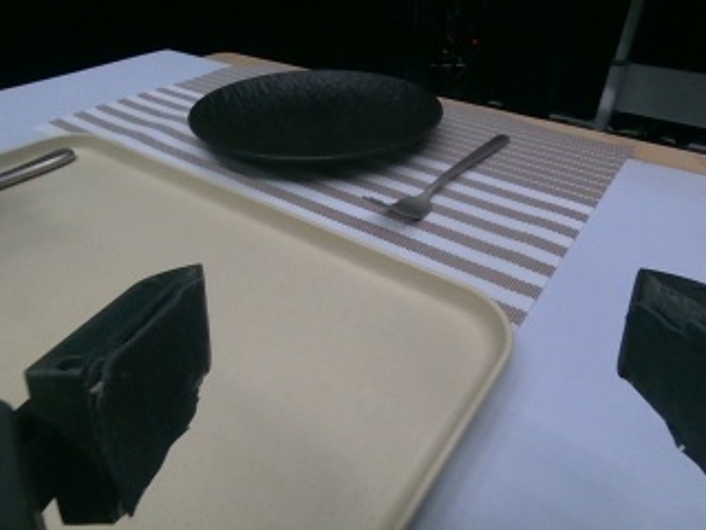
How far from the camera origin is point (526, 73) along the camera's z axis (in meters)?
1.669

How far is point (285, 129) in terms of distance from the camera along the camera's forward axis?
401 millimetres

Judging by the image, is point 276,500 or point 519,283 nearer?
point 276,500

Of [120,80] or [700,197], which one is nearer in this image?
[700,197]

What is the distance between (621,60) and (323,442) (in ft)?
5.376

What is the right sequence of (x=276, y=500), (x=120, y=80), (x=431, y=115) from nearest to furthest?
1. (x=276, y=500)
2. (x=431, y=115)
3. (x=120, y=80)

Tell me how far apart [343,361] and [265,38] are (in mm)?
1414

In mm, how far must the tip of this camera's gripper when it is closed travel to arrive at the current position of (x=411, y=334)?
112

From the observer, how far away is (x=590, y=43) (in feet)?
4.889

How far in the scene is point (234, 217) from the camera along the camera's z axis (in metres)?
0.300

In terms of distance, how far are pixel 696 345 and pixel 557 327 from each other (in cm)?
15.9

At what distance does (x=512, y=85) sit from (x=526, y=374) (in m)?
1.769

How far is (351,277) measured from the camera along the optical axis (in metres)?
0.253

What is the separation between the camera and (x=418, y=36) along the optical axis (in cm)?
151.3

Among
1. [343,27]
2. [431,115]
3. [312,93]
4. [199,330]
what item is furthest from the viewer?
[343,27]

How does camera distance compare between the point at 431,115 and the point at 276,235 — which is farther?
the point at 431,115

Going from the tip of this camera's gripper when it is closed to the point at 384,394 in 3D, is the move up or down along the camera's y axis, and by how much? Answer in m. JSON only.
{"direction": "down", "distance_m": 0.046}

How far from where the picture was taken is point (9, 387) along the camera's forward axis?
0.656 ft

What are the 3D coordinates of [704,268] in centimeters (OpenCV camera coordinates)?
(19.5, 0.2, 25.9)

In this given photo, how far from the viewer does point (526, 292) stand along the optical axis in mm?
246

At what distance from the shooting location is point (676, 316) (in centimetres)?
7.7

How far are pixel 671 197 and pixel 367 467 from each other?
0.944ft

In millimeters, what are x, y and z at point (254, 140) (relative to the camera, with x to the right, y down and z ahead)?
(-77, -98, 378)

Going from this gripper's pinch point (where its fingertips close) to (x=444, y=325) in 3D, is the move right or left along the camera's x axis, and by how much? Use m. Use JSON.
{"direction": "right", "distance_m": 0.031}

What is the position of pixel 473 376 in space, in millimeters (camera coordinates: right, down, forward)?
(51, 47, 200)

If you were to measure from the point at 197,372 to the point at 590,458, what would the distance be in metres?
0.153

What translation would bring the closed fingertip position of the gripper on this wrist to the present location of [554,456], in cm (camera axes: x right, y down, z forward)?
(6.3, 6.4, 6.2)
